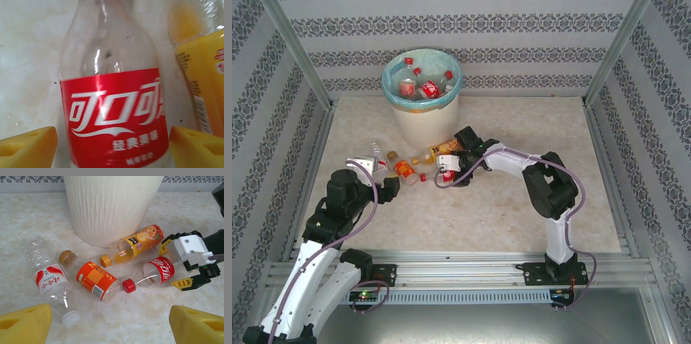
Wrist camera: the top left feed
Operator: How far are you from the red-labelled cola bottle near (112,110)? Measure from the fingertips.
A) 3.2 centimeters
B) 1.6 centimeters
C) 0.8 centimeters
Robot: A)
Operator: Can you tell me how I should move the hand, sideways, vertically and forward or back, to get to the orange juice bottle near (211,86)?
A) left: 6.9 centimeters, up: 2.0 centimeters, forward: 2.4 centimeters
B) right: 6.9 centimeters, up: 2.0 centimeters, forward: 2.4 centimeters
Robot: B)
